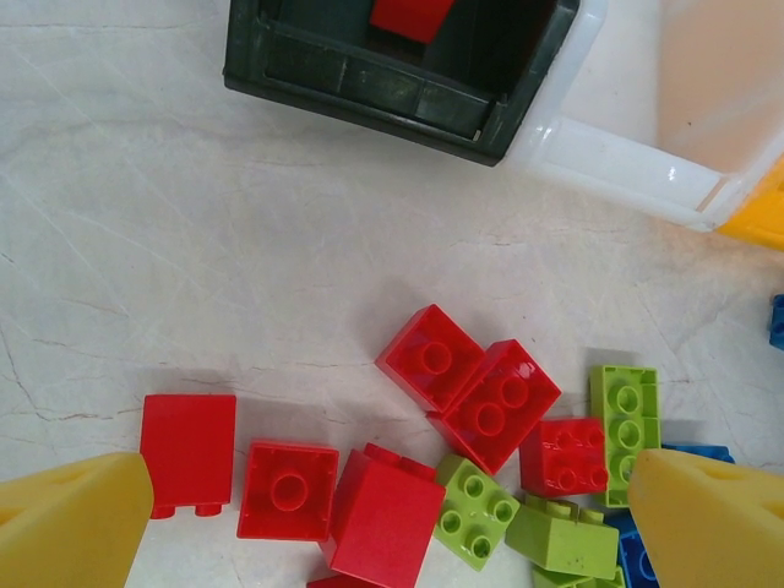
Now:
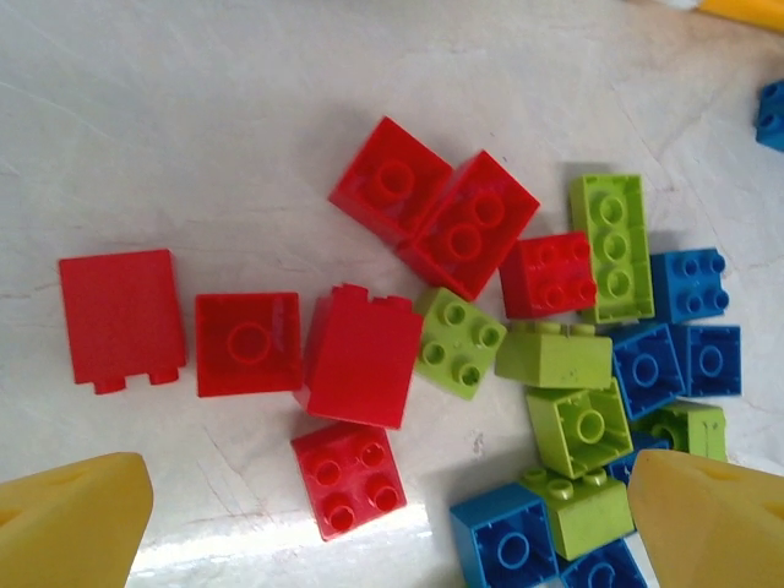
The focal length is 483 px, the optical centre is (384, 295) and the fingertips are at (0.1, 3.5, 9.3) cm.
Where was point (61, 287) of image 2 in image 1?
[142, 418]
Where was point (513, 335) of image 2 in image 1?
[526, 510]
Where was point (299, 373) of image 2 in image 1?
[327, 524]
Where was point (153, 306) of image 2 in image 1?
[213, 446]
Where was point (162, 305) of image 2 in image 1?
[221, 446]
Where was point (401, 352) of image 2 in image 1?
[421, 520]
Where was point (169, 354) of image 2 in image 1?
[218, 491]
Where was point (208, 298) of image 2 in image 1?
[262, 446]
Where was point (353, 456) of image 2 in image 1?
out of view
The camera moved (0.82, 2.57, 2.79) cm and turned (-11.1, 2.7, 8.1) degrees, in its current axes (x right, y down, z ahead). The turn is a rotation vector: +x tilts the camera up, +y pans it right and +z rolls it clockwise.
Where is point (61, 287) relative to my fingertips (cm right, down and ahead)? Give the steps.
In image 1: (142, 418)
Lens distortion: small
With the camera's turn undone = (142, 418) rotated by (11.1, -2.7, -8.1) degrees = (136, 358)
Shift in x = 136 − 61 = 75 px
Pixels from centre = 136 − 384 = -248 px
Depth = (focal length × move right − pixels from centre × move ahead) / shift = (483 × 0.82 − (-248) × 2.79) / 75 = (396.06 − (-691.92)) / 75 = 1087.98 / 75 = 14.5 cm
Right of the camera = (x − centre x) × depth / focal length = (61 − 384) × 14.5 / 483 = -9.7 cm
Down from the camera = (y − centre y) × depth / focal length = (287 − 295) × 14.5 / 483 = -0.2 cm
Offset = (right, down, depth) − fingertips = (-9.7, -0.2, 14.5) − (0.1, 3.5, 9.3) = (-9.8, -3.7, 5.2) cm
Between the fingers? no
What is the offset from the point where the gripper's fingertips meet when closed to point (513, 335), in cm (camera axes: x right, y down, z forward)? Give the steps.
In image 1: (526, 510)
Lens distortion: small
With the camera's turn undone = (526, 510) rotated by (11.1, -2.7, -8.1) degrees = (514, 385)
Shift in y = 385 − 335 = 50 px
Pixels from centre = 385 − 295 = 90 px
Depth = (focal length × move down − pixels from centre × move ahead) / shift = (483 × 2.57 − 90 × 2.79) / 50 = (1241.31 − 251.1) / 50 = 990.21 / 50 = 19.8 cm
Right of the camera = (x − centre x) × depth / focal length = (513 − 384) × 19.8 / 483 = 5.3 cm
Down from the camera = (y − centre y) × depth / focal length = (335 − 295) × 19.8 / 483 = 1.6 cm
Offset = (right, down, depth) − fingertips = (5.3, 1.6, 19.8) − (0.1, 3.5, 9.3) = (5.2, -1.9, 10.5) cm
Between the fingers? no
